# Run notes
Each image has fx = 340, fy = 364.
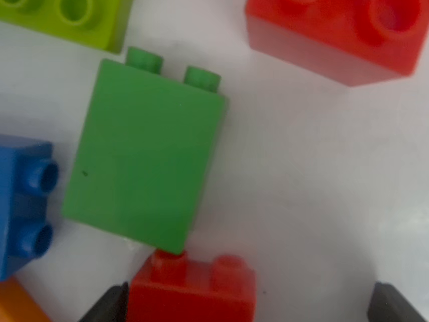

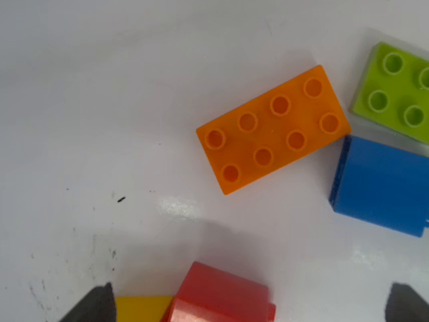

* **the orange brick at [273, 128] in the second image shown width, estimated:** 3.1 centimetres
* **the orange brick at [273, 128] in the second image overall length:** 6.2 centimetres
